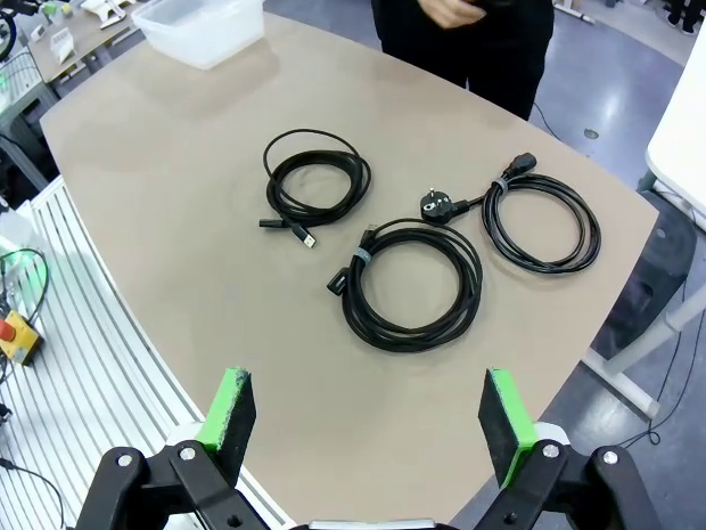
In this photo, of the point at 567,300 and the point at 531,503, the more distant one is the point at 567,300.
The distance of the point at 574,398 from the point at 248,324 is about 117 cm.
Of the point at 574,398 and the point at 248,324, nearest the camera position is the point at 248,324.
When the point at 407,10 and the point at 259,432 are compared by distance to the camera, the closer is the point at 259,432.
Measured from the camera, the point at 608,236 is 46 cm away.
